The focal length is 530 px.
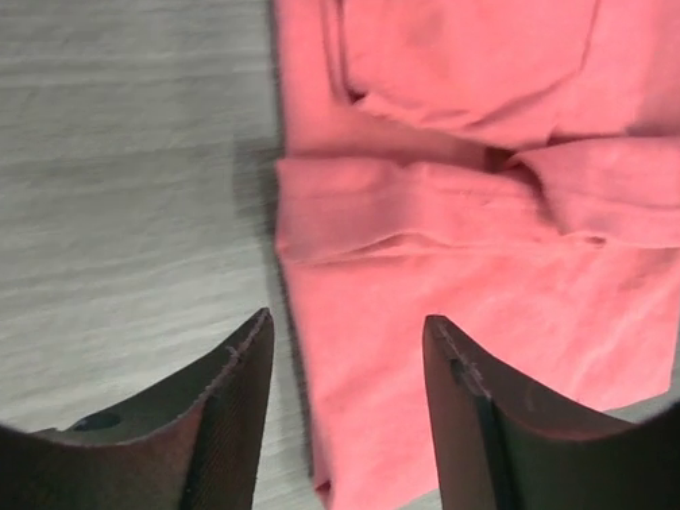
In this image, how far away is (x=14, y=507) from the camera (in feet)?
0.138

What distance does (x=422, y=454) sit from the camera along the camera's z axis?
0.780 feet

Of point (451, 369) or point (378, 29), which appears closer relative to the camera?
point (451, 369)

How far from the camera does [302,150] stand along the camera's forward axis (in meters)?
0.201

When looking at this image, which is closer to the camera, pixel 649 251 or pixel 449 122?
pixel 449 122

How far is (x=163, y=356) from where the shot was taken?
8.19 inches

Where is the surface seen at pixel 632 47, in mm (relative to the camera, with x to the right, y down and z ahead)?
(134, -95, 235)

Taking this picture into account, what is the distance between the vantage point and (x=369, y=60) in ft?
0.626

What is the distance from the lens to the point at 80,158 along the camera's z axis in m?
0.178

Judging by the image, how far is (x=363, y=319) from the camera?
222 millimetres

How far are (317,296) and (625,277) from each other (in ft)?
0.549

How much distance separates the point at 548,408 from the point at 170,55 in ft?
0.528

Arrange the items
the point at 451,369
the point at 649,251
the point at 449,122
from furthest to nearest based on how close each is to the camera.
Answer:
the point at 649,251 → the point at 449,122 → the point at 451,369

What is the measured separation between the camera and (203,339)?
0.212 metres

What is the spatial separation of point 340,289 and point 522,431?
0.491 ft

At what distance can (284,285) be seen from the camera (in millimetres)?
219

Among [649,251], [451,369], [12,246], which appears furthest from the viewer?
[649,251]

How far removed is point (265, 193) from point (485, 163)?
9.8cm

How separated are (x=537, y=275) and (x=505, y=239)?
0.142ft

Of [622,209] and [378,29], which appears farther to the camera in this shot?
[622,209]

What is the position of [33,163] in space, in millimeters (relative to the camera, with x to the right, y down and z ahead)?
(-98, -29, 173)

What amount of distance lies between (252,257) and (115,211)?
0.052 meters

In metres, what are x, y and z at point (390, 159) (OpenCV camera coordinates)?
(0.021, -0.038, 0.215)
